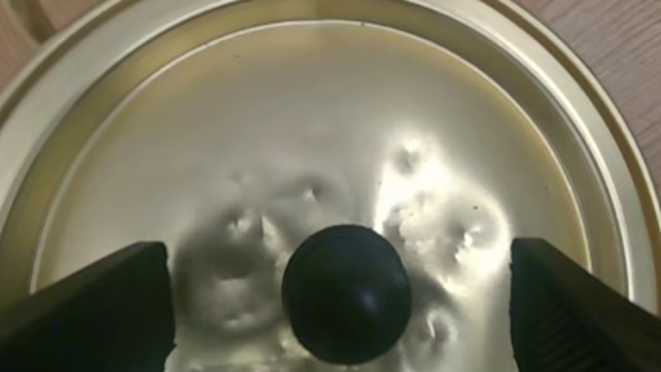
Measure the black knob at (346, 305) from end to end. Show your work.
Physical size ≈ 2.6 cm
Edges: (346, 225), (346, 365)
Size in the image = 365 - 225 = 140 px
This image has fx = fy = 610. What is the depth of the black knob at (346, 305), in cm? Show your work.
Distance = focal length * physical size / size in the image = 610 * 2.6 / 140 = 11.3 cm
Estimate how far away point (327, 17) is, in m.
0.16
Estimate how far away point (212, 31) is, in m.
0.15
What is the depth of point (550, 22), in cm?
23.6
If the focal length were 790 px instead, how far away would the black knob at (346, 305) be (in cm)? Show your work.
Distance = focal length * physical size / size in the image = 790 * 2.6 / 140 = 14.7 cm
